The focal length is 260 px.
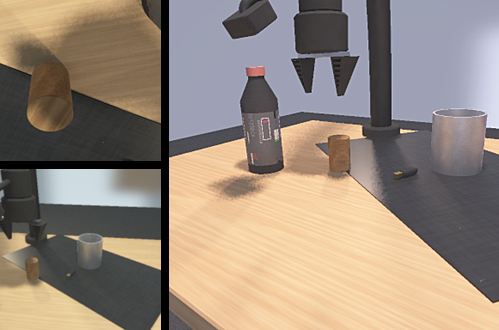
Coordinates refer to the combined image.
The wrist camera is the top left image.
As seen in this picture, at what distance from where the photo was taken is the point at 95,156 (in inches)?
12.10

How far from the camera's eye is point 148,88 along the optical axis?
265mm

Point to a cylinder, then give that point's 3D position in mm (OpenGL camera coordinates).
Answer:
(50, 97), at (-23, -13, -192)

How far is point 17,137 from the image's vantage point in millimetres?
283

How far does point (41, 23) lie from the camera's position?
220mm

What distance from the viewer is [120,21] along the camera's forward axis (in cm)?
22.6
